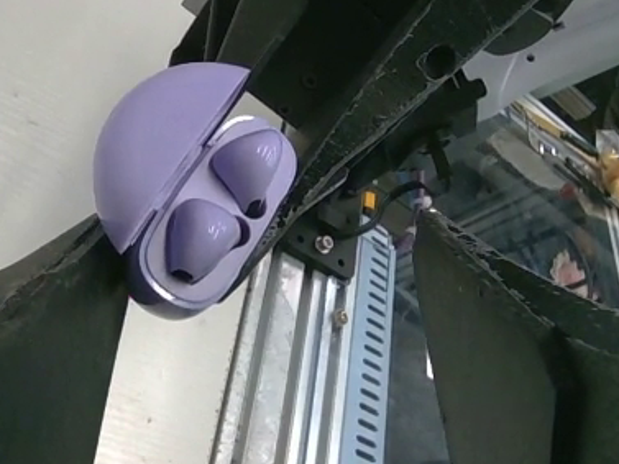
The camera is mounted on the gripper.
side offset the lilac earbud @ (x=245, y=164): Left 0.5 cm.
